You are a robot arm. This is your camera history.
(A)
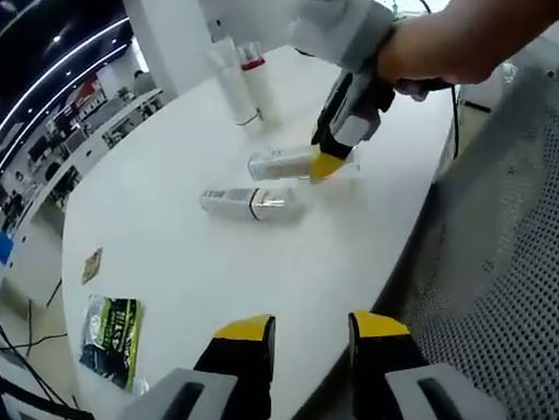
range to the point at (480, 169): 14.5 centimetres
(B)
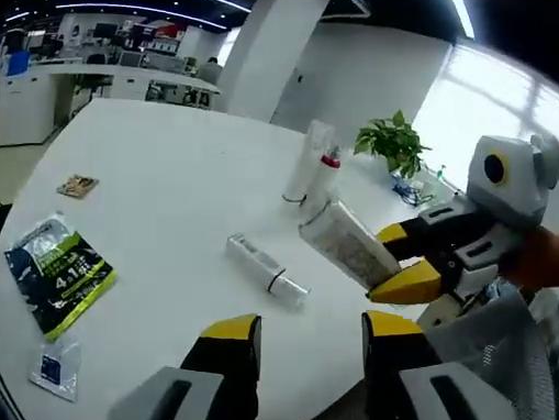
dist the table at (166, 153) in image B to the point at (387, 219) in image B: 63.8 centimetres
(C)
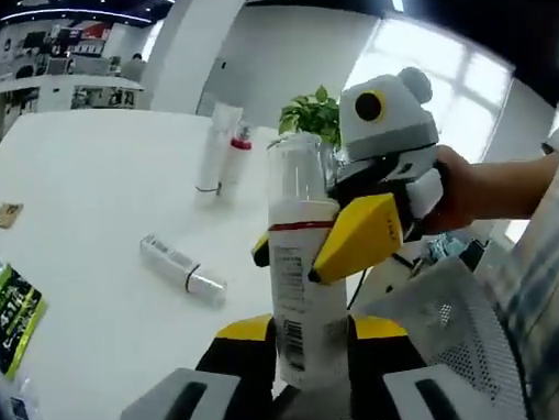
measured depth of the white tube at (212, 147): 36.6 centimetres
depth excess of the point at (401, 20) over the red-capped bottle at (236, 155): 139.0 centimetres
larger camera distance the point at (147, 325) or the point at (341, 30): the point at (341, 30)
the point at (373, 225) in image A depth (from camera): 21.2 centimetres
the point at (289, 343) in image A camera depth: 16.4 centimetres
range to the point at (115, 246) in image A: 32.7 centimetres
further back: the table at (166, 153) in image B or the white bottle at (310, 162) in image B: the table
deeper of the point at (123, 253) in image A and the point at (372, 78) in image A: the point at (123, 253) in image A
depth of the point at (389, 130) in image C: 15.1 centimetres
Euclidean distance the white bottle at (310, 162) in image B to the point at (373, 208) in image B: 38.8 centimetres
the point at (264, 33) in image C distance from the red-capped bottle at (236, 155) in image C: 333.5 centimetres
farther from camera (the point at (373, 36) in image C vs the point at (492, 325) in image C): the point at (373, 36) in image C
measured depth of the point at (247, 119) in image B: 116.8 centimetres
